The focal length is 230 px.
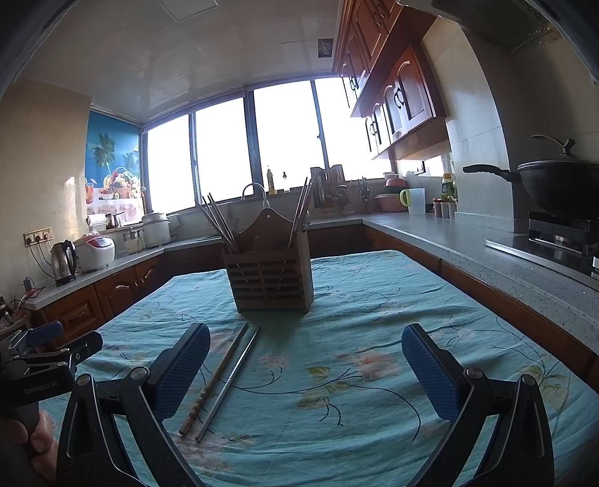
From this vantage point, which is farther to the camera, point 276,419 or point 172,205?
point 172,205

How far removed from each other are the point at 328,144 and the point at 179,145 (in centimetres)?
156.2

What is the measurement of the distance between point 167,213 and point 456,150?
2518 mm

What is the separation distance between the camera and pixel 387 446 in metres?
0.123

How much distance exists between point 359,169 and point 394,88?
3.371ft

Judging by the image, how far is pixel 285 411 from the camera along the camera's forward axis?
18.1 centimetres

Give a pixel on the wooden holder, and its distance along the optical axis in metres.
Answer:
(271, 279), 0.393 metres

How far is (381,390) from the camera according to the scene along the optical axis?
7.42 inches

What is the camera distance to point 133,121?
171.2cm

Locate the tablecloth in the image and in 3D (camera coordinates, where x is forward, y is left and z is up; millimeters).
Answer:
(374, 300), at (388, -124, -75)

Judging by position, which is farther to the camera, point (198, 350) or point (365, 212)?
point (365, 212)

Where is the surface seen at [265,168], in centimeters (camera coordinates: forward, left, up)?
(203.6, 36.2, 83.3)

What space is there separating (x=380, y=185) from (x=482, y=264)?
5.189 ft

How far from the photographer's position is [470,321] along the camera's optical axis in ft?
0.840

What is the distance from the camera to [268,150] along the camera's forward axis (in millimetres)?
2006

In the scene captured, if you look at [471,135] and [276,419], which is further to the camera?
[471,135]

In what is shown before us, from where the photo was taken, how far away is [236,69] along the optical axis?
1.502 metres

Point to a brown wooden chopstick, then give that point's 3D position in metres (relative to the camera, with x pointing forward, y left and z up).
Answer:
(215, 378), at (0.231, 0.104, -0.143)

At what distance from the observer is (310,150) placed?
1.991 metres

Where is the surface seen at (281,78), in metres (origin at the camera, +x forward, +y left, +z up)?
(1.811, 0.231, 1.799)
